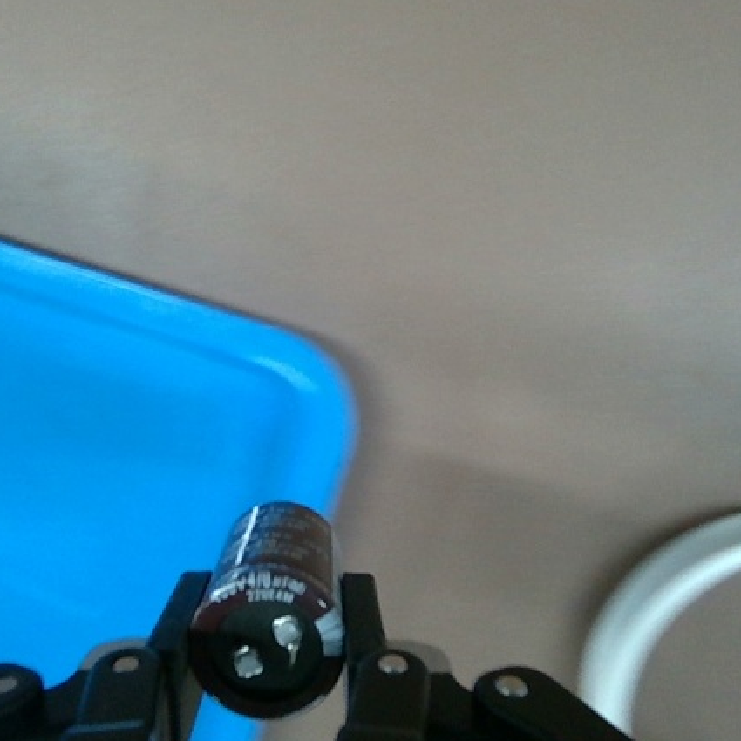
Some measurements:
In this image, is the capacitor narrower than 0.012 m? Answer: no
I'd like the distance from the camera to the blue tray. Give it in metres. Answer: 0.293
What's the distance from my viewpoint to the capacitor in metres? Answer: 0.132
